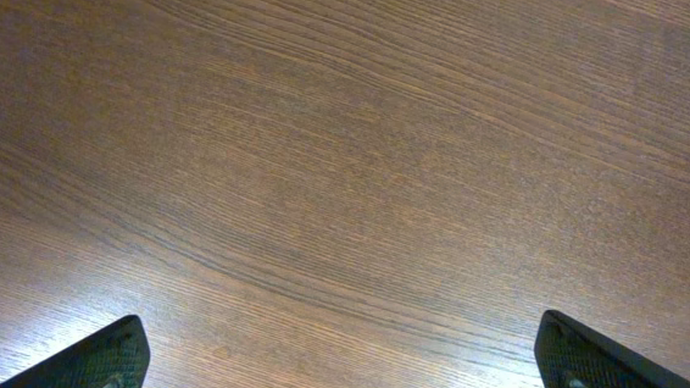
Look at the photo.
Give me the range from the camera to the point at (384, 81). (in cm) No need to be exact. around 28 centimetres
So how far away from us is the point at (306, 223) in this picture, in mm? around 285 millimetres
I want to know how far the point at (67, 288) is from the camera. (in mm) around 293 millimetres
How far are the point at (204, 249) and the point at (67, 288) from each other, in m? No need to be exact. around 0.11 metres
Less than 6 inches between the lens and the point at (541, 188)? nope
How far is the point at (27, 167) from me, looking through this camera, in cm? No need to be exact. around 29 centimetres
